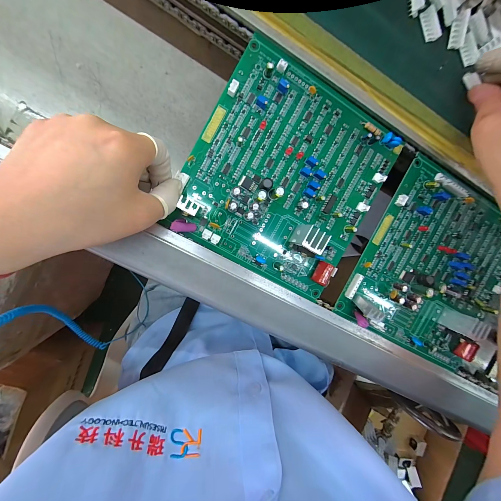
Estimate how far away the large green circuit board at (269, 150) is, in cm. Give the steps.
Edges: (327, 83), (232, 261)
Actual size ≈ 18.9 cm
Apparent size = sqrt((327 - 232)^2 + (261 - 83)^2) = 202 px
Focal length ≈ 240 px
Distance = focal length * actual size / apparent size = 240 * 18.9 / 202 = 22.5 cm
